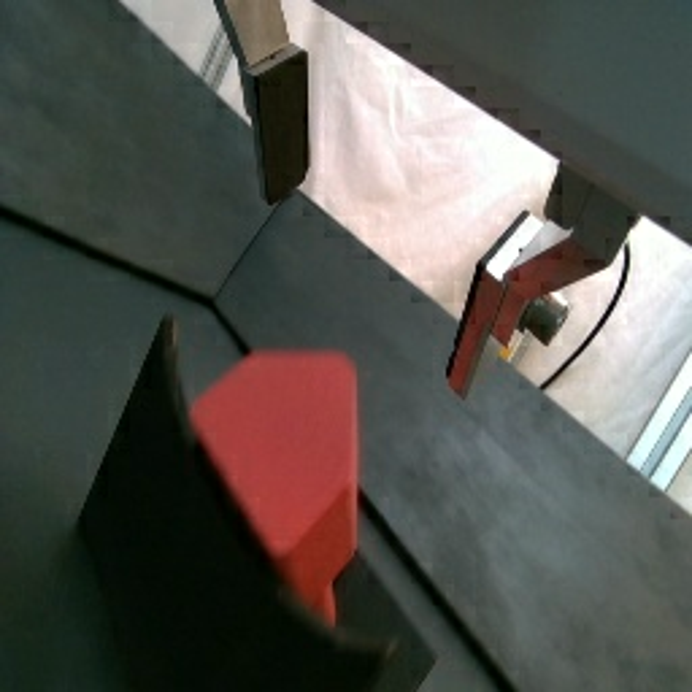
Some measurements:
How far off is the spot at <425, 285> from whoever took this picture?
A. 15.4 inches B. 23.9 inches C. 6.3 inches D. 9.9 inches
B
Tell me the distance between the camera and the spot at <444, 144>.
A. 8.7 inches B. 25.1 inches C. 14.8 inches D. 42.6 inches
B
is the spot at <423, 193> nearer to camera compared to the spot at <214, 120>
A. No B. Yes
A
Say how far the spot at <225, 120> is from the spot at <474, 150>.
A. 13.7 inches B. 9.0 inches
A
